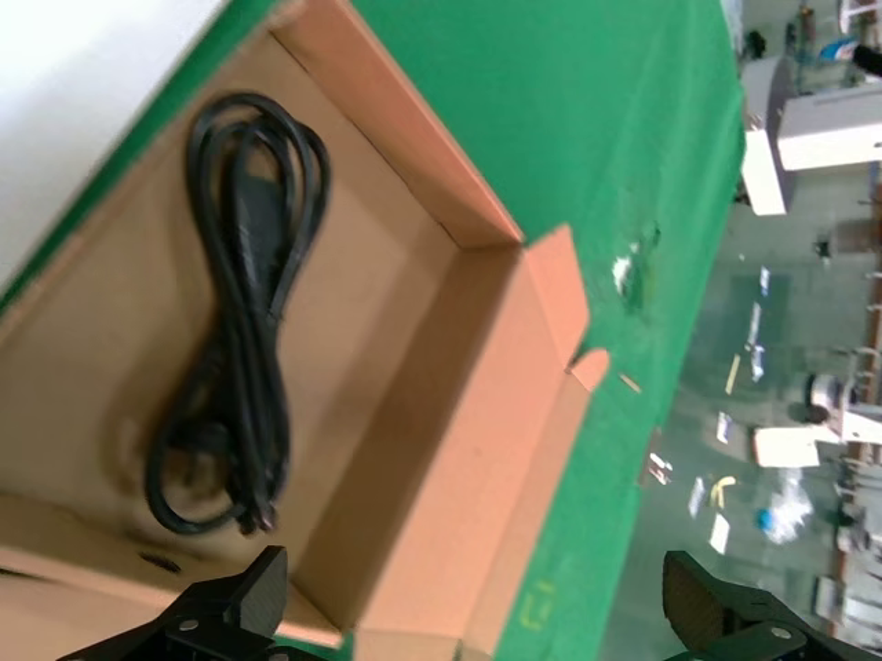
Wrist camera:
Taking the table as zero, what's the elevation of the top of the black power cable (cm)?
5.1 cm.
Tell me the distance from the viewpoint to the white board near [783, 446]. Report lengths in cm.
355.1 cm.
